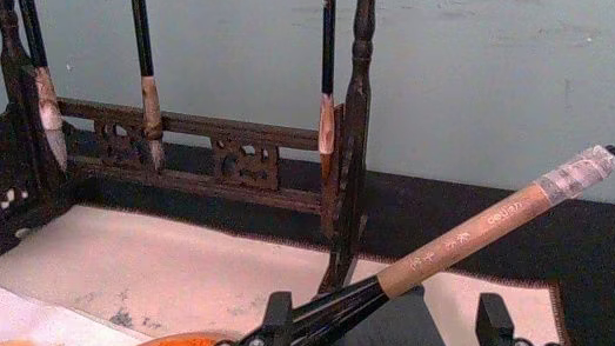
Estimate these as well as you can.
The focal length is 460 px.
Operator: Can you estimate how long the tan handle at (x=520, y=207) is in mm?
Robot: 81 millimetres
Operator: Let's figure out how wide the tan handle at (x=520, y=207) is. Answer in mm.
Robot: 13 millimetres
